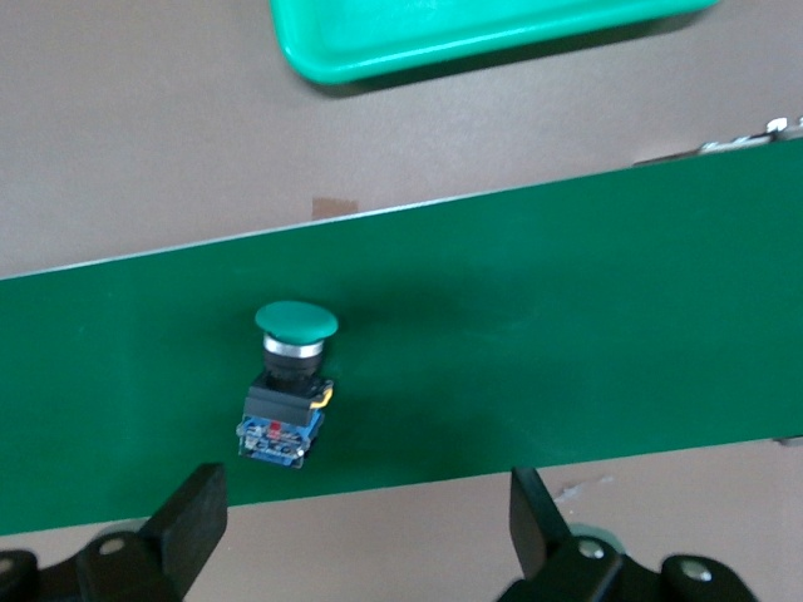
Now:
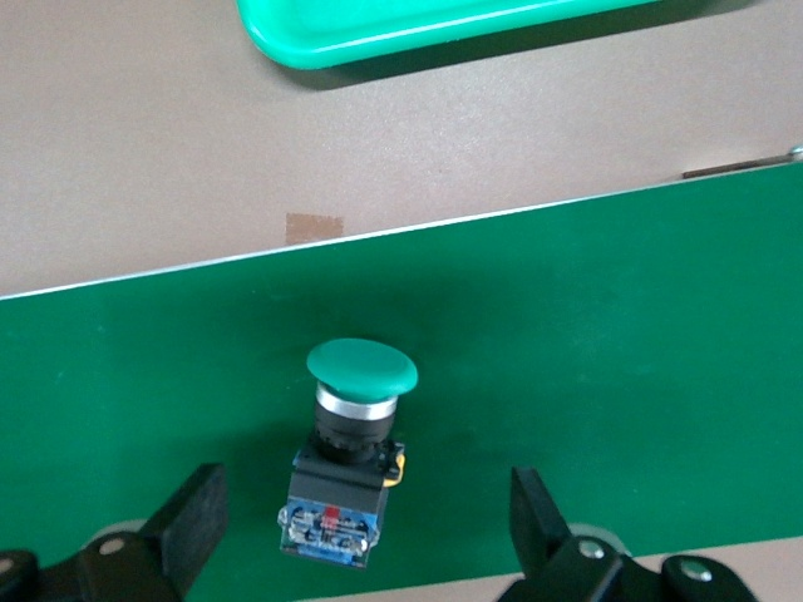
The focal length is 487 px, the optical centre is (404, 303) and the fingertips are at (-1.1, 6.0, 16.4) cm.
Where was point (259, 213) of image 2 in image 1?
[290, 198]
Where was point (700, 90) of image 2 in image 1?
[647, 96]
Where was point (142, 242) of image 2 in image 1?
[195, 221]
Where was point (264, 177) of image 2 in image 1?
[294, 168]
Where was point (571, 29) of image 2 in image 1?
[541, 48]
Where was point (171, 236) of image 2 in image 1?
[219, 216]
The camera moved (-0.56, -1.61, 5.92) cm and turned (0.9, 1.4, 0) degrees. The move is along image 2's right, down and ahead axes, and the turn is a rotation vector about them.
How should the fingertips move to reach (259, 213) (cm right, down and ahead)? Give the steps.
Match in image 1: (290, 198)
Lens distortion: small
With the camera's turn undone = (290, 198) rotated by (-0.9, -1.4, 0) degrees = (278, 205)
Shift in x = 278 - 259 = 19 px
Pixels from centre = 278 - 404 = -126 px
Depth = (focal length * move right - pixels from centre * move ahead) / shift = (487 * (-0.56) - (-126) * 5.92) / 19 = (-272.72 - (-745.92)) / 19 = 473.2 / 19 = 24.9 cm
Right of the camera = (x - centre x) * depth / focal length = (259 - 404) * 24.9 / 487 = -7.4 cm
Down from the camera = (y - centre y) * depth / focal length = (213 - 303) * 24.9 / 487 = -4.6 cm
From the fingertips = (right, down, depth) - fingertips = (-7.4, -4.6, 24.9) - (-1.1, 6.0, 16.4) = (-6.3, -10.6, 8.5) cm
Would the fingertips close on that exact spot? no
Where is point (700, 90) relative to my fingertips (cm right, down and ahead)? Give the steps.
Match in image 1: (647, 96)
Lens distortion: small
With the camera's turn undone = (647, 96) rotated by (-0.9, -1.4, 0) degrees = (631, 107)
Shift in x = 631 - 700 = -69 px
Pixels from centre = 631 - 404 = 227 px
Depth = (focal length * move right - pixels from centre * move ahead) / shift = (487 * (-0.56) - 227 * 5.92) / (-69) = (-272.72 - 1343.84) / (-69) = -1616.56 / (-69) = 23.4 cm
Right of the camera ~ 14.4 cm
Down from the camera ~ -10.3 cm
From the fingertips = (right, down, depth) - fingertips = (14.4, -10.3, 23.4) - (-1.1, 6.0, 16.4) = (15.5, -16.3, 7.0) cm
Would the fingertips close on that exact spot? no
